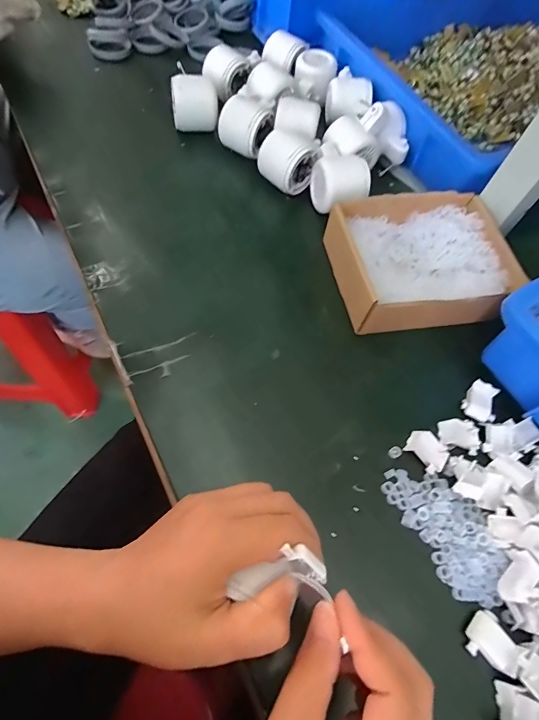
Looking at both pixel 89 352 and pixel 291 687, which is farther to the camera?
pixel 89 352

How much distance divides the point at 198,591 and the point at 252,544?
3.4 centimetres

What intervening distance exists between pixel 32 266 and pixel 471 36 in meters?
0.765

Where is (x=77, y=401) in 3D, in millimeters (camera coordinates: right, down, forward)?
(-510, 110, 1039)

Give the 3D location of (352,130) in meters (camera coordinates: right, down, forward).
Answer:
(0.098, -0.272, 0.462)

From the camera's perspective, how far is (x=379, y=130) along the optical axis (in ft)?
1.540

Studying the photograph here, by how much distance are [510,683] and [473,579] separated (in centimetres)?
6.0

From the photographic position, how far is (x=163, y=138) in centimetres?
49.7

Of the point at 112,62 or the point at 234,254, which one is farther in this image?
the point at 112,62

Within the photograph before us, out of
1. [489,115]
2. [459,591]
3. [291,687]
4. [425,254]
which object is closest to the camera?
[291,687]

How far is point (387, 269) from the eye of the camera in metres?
0.404

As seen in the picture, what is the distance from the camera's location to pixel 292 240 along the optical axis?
17.46 inches

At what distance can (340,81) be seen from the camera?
0.523m

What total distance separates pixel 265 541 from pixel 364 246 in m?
0.306

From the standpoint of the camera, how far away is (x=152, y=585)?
0.659 feet

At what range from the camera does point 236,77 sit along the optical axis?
0.509 m

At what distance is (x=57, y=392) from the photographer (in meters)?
1.012

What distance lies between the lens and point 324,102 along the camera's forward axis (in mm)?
552

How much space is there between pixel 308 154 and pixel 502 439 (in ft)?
1.158

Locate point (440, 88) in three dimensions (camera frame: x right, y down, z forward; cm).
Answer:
(25.7, -40.8, 58.8)

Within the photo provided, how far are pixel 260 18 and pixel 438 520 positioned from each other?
765 mm

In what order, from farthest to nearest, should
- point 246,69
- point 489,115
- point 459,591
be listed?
point 489,115 → point 246,69 → point 459,591

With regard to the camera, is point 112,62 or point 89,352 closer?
point 112,62
